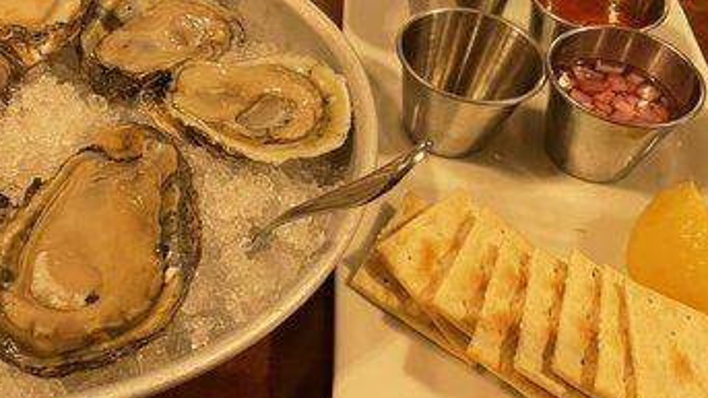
(1) Would a 9 cm slot accommodate the metal sauce cup at (601, 133) widthwise?
a: Yes b: No
Solution: a
(2) Depth-wise, which is further back, the metal sauce cup at (601, 133) or the oyster fork at (347, 192)?
a: the oyster fork b: the metal sauce cup
Solution: b
(3) The oyster at (87, 258) — depth?
a: 31.1 cm b: 19.0 cm c: 51.0 cm
Solution: c
